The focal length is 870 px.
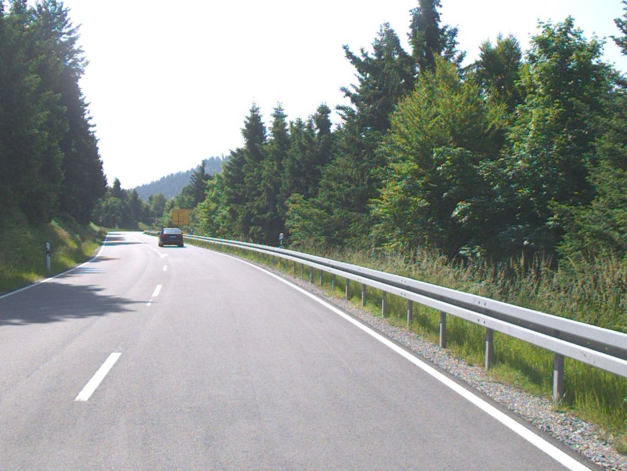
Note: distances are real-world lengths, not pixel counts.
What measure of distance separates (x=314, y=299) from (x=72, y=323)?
6453 millimetres

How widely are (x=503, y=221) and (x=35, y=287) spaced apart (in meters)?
14.9

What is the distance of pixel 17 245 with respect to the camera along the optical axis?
38986 millimetres

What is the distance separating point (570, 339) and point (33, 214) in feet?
152

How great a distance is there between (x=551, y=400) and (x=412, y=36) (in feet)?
109

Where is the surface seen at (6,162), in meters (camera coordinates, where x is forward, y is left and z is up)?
(37.41, 13.41, 3.03)

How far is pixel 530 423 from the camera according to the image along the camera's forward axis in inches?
278

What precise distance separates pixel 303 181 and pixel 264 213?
6550mm

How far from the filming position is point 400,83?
39.1m

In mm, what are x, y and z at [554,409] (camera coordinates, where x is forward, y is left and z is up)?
(7811, -2117, -1452)

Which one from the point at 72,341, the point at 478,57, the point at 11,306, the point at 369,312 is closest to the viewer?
the point at 72,341

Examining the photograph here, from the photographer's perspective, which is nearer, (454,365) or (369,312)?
(454,365)

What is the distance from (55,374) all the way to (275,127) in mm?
71585

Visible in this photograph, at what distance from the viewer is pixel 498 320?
953 cm

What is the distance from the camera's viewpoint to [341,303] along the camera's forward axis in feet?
60.3

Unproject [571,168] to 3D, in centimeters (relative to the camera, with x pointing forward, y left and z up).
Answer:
(2833, -823, 205)

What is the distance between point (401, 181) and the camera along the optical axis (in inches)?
1536

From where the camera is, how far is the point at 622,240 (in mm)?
19201

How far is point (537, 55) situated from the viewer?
31.5 m

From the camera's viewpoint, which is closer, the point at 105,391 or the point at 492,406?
the point at 492,406

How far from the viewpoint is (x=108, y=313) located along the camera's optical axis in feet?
50.9

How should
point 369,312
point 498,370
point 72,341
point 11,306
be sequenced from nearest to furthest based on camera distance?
point 498,370, point 72,341, point 369,312, point 11,306

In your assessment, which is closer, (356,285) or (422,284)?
(422,284)
